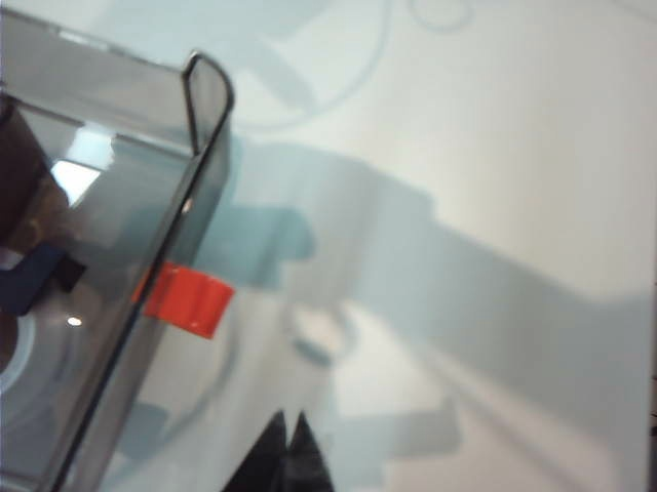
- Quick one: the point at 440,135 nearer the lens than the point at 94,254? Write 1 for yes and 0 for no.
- 0
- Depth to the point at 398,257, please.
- 23.2 centimetres or so.
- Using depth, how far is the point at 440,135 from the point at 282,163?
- Estimated: 9.5 centimetres.
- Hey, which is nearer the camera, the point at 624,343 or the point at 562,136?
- The closer one is the point at 624,343.
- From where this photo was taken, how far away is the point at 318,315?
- Roughly 21.2 centimetres from the viewpoint.
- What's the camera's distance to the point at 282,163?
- About 24.0 centimetres from the camera.
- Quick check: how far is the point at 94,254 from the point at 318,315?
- approx 10.1 centimetres
